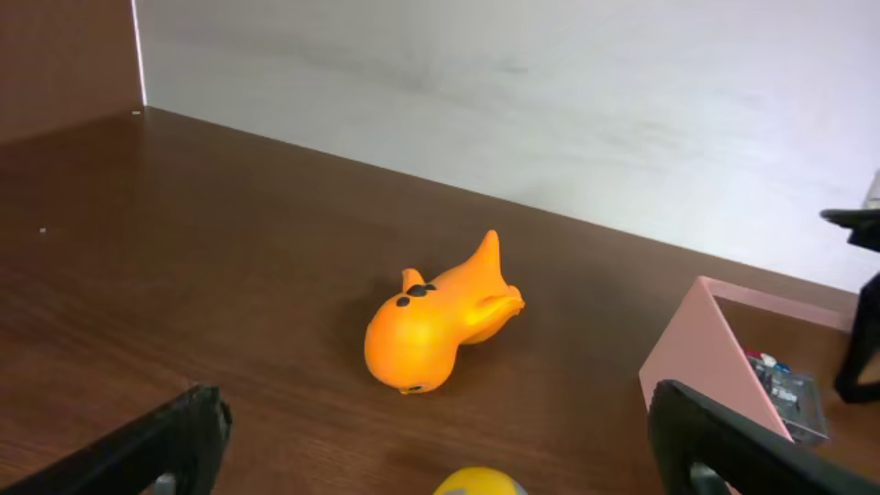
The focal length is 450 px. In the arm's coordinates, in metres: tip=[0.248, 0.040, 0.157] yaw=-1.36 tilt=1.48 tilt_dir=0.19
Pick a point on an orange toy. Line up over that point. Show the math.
Orange toy: pixel (439, 319)
Going straight down, the gripper lands: below the image
Error right in the image ≈ 0.022 m
Error up in the image ≈ 0.160 m
Image right, in the arm's axes = (cos(yaw), sin(yaw)) = (cos(-1.36), sin(-1.36)) = (0.209, -0.978)
Image up, in the arm's axes = (-sin(yaw), cos(yaw)) = (0.978, 0.209)
Move = error right * image right + error up * image up = 0.022 * (0.209, -0.978) + 0.160 * (0.978, 0.209) = (0.161, 0.012) m
New position = tip + move = (0.248, 0.040) + (0.161, 0.012) = (0.409, 0.052) m
Distance to move = sqrt(0.161^2 + 0.012^2) = 0.161 m
Already lined up (within 0.02 m)? 0.161 >= 0.02, so no
